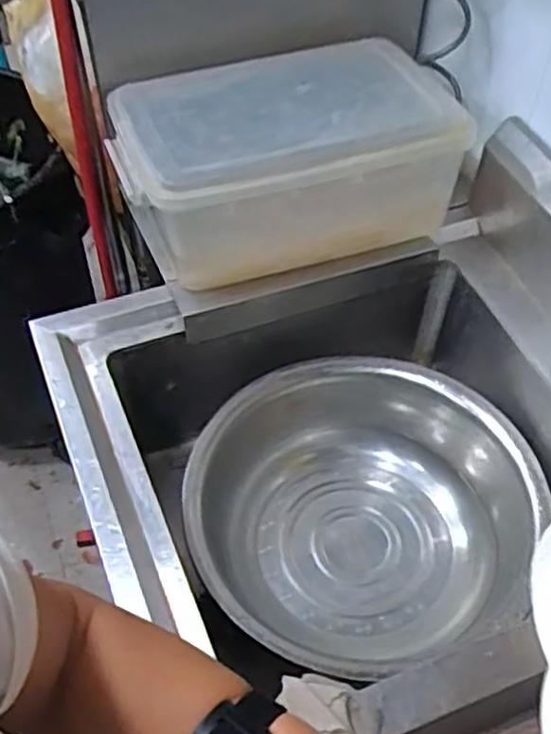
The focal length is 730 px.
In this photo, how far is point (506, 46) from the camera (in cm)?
100.4

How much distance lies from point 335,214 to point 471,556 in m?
0.495

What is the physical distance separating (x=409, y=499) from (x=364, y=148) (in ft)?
1.627

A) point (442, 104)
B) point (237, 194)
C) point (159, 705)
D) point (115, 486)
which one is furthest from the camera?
point (442, 104)

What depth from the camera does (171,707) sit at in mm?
360

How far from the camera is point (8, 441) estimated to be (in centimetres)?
174.1

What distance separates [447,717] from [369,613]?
0.309 metres

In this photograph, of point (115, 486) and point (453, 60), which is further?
point (453, 60)

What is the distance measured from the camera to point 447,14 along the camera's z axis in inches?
45.54

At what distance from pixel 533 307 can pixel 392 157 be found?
0.892ft

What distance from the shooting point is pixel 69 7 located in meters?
1.055

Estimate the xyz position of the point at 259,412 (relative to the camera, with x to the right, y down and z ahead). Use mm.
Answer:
(-23, 71, 1094)

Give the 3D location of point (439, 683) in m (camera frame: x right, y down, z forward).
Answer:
(0.160, 0.307, 0.673)

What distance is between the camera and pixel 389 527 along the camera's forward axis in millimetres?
1059

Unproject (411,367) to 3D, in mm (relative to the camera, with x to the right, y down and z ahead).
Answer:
(199, 4, 1075)

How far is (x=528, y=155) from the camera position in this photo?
1.057 metres

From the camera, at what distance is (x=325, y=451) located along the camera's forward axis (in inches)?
44.52

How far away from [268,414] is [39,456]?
0.883 metres

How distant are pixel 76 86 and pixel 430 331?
65.0cm

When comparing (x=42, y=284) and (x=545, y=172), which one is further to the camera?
(x=42, y=284)

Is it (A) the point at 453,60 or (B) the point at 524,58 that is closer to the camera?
(B) the point at 524,58

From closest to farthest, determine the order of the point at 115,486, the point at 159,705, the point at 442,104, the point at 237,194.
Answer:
the point at 159,705, the point at 115,486, the point at 237,194, the point at 442,104

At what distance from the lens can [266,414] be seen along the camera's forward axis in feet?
3.606
